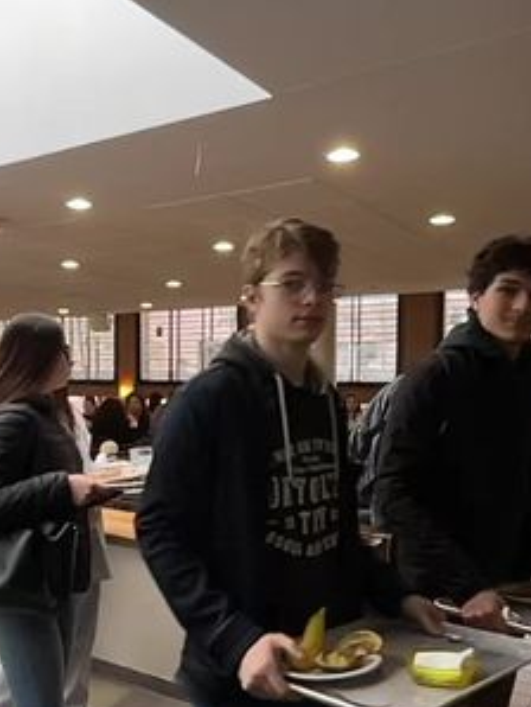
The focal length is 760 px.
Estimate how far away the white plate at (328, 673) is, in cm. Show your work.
Opposite edges: (290, 679), (383, 660)
Real size: about 13.4 cm
Size in the image = sqrt((383 - 290)^2 + (679 - 660)^2) = 95 px
Distance from the camera = focal length * real size / size in the image = 760 * 13.4 / 95 = 107.2 cm
